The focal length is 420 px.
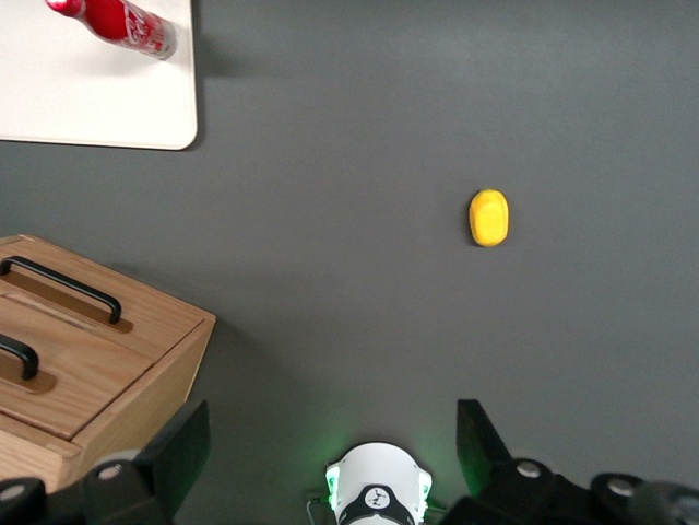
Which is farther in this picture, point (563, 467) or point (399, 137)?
point (563, 467)

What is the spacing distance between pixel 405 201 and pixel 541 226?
0.201 metres

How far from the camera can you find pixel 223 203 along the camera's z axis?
2.081ft

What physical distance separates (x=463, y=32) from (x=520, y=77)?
0.314 ft

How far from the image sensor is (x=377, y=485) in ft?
2.222

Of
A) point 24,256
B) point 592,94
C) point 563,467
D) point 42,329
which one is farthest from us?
point 563,467

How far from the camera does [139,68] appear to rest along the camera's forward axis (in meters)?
0.586

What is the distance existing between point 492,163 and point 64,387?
58.4 cm

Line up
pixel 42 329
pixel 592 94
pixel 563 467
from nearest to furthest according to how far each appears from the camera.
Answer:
pixel 42 329, pixel 592 94, pixel 563 467

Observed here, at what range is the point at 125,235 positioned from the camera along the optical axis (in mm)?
659

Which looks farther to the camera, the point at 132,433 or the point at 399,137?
the point at 399,137

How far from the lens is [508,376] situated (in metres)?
0.684

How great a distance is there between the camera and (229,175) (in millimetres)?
622

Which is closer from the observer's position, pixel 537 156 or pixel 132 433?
pixel 132 433

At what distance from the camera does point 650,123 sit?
56.3 cm

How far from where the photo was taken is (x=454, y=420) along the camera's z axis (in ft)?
2.342

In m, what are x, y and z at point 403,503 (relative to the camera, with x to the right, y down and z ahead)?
(0.076, 0.380, 0.659)

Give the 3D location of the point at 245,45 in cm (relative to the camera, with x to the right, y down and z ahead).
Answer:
(-15.0, -29.6, 57.0)

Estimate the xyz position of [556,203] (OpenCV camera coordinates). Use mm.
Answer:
(289, -84, 601)

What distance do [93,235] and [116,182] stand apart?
9.9 cm

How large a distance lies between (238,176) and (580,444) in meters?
0.713

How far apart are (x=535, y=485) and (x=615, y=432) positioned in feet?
2.519

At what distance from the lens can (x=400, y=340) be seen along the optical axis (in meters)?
0.678
